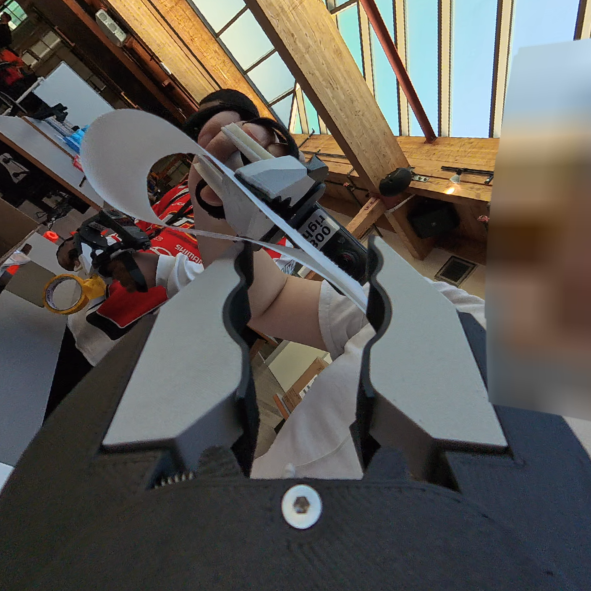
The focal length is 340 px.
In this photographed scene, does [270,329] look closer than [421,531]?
No

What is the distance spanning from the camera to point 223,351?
0.274 ft

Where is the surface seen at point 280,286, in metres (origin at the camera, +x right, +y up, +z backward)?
(-0.020, 0.016, -0.497)

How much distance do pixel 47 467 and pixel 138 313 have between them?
0.920m

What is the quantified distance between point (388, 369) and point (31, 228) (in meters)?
0.968

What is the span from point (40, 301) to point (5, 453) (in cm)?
52.3

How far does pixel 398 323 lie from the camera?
88 mm

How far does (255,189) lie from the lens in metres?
0.172

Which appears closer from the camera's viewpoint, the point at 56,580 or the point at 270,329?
the point at 56,580

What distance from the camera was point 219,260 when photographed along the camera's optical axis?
4.63 inches

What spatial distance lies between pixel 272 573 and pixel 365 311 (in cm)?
6.8

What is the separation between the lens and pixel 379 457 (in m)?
0.062

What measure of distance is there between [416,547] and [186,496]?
0.111ft

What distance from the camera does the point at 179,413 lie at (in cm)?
7.1

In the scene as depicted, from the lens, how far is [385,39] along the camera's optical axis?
3.434 meters

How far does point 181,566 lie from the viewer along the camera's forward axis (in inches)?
1.90

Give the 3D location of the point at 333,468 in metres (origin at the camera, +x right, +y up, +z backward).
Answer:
(0.037, -0.159, -0.327)

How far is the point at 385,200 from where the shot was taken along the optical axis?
4203mm

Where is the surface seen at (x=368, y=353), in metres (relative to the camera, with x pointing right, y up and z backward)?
(0.018, -0.013, -0.081)
